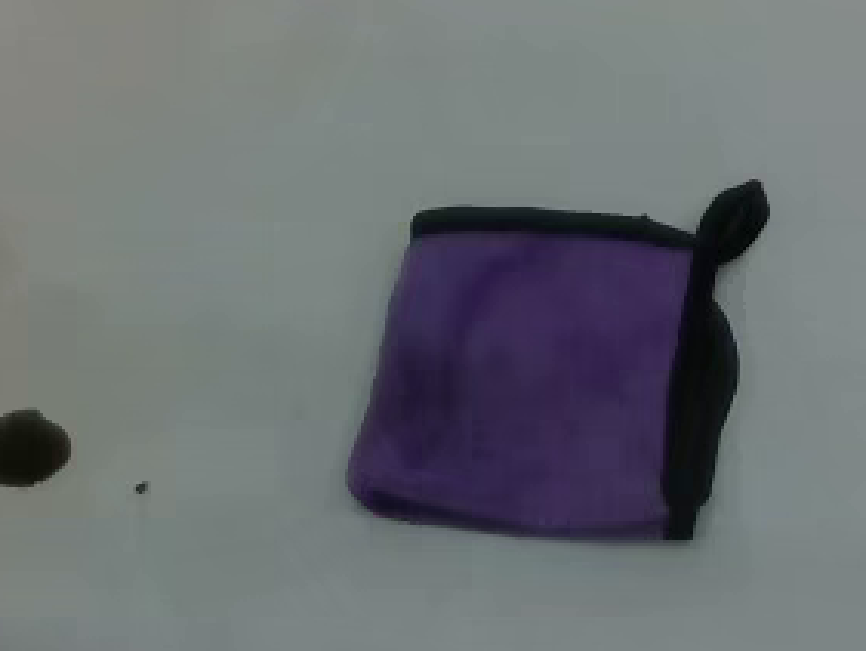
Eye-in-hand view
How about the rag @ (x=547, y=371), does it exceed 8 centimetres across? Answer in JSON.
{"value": true}

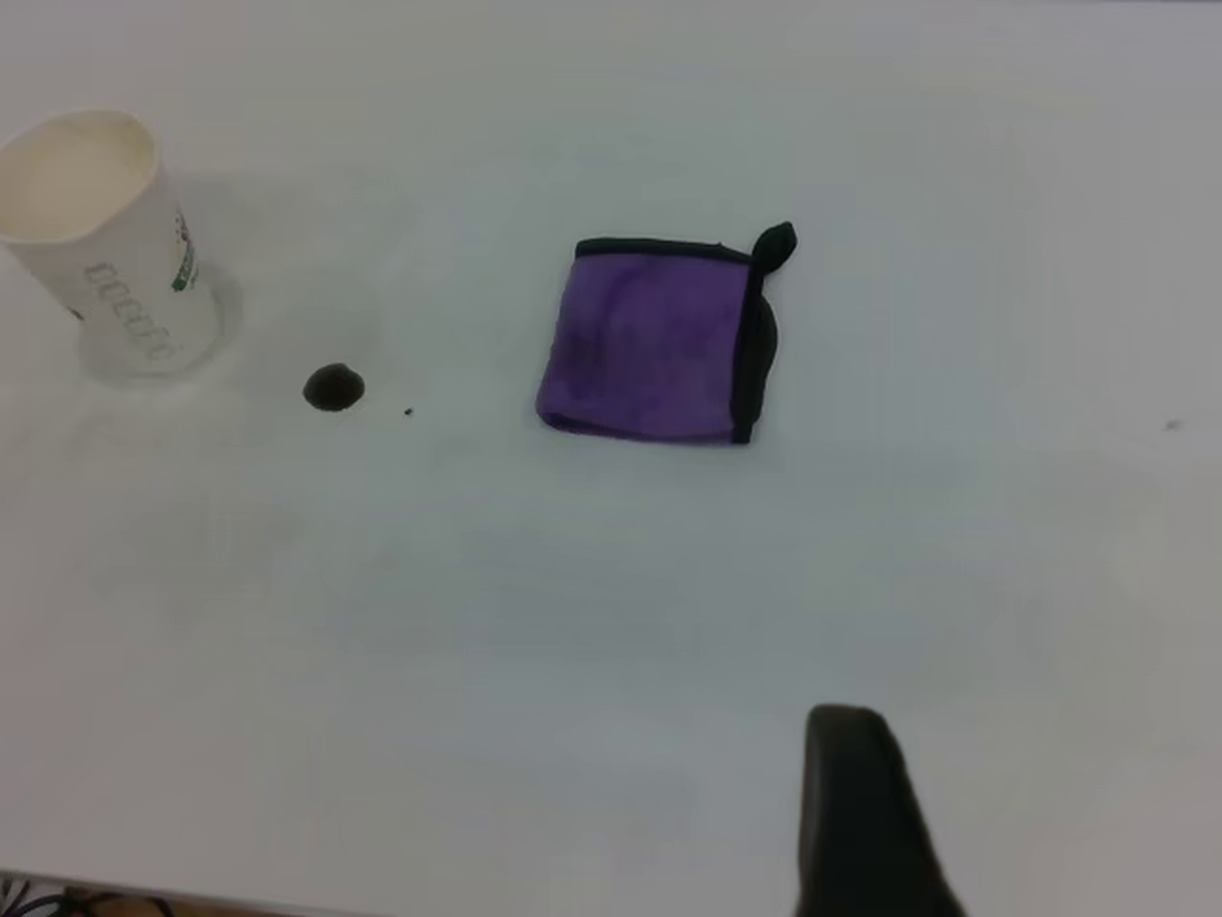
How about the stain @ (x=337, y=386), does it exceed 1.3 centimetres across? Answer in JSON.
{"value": true}

